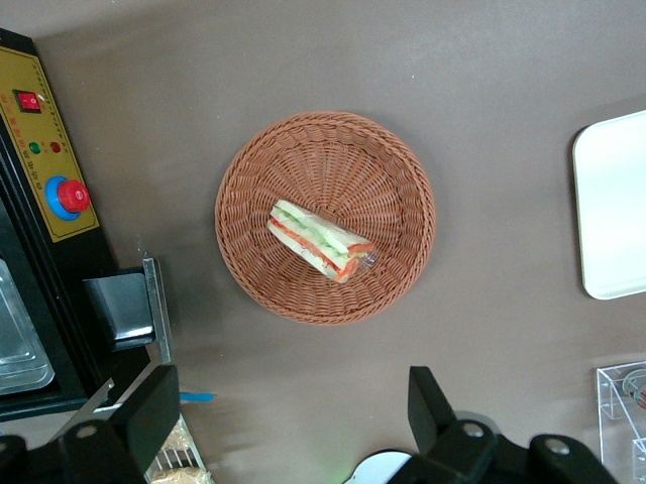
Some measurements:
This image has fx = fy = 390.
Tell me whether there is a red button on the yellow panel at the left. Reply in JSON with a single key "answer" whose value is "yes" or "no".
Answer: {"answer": "yes"}
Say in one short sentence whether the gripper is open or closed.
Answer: The gripper is open.
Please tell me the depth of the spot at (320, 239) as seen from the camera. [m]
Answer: About 0.485 m
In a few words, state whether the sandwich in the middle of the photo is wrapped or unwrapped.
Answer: Wrapped in clear plastic
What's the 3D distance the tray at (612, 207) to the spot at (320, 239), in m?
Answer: About 0.422 m
